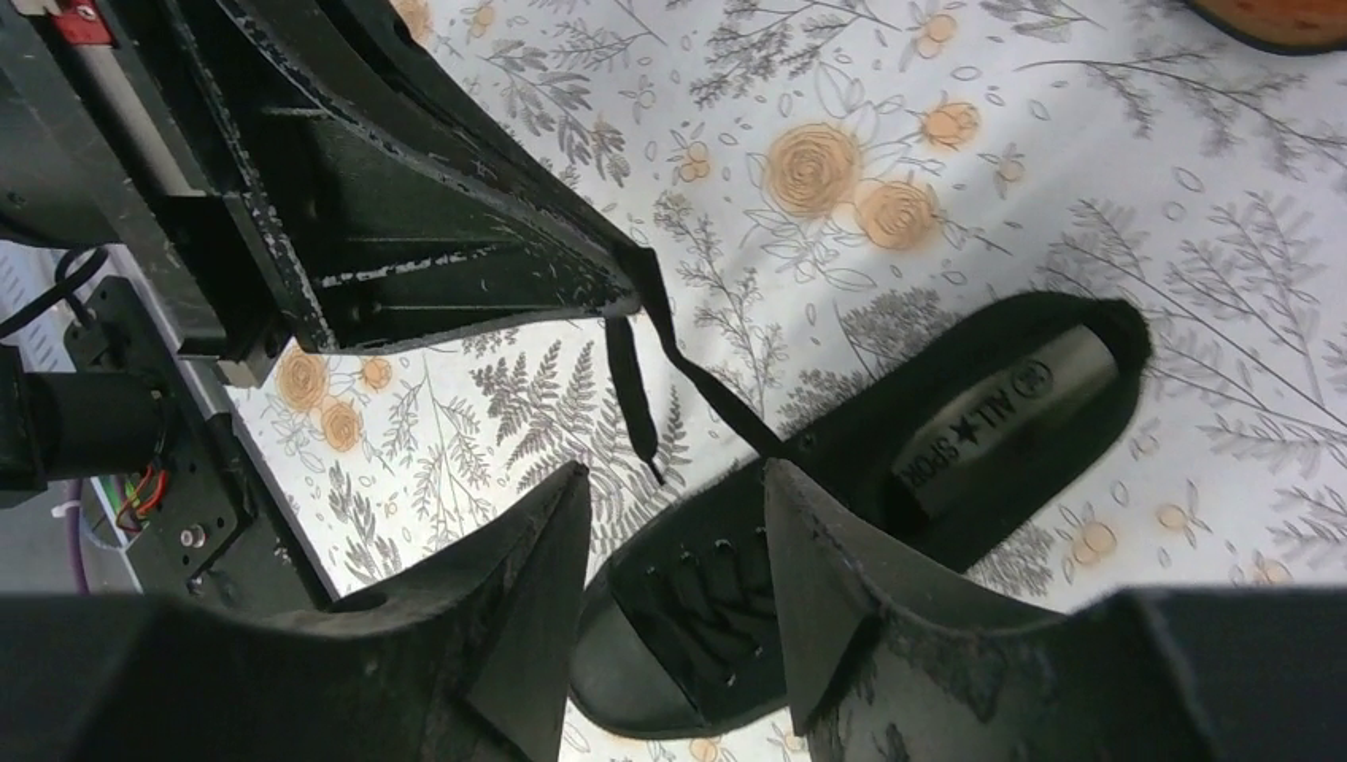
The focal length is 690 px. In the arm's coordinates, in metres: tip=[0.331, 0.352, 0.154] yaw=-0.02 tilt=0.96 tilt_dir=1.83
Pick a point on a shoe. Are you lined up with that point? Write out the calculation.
Shoe: at (952, 448)
Going straight down, the gripper lands at: (808, 441)
Gap right in the picture ≈ 0.056 m
Gap up in the picture ≈ -0.001 m
Picture right, in the arm's axes = (cos(yaw), sin(yaw)) = (cos(-0.02), sin(-0.02)) = (1.000, -0.020)
Picture up, in the arm's axes = (-sin(yaw), cos(yaw)) = (0.020, 1.000)
Move = gap right × picture right + gap up × picture up = 0.056 × (1.000, -0.020) + (-0.001) × (0.020, 1.000) = (0.056, -0.002) m
Goal = tip + move = (0.331, 0.352) + (0.056, -0.002) = (0.387, 0.350) m
Distance to move = √(0.056² + (-0.002)²) = 0.056 m
Lined up (within 0.02 m)? 0.056 ≥ 0.02, so no
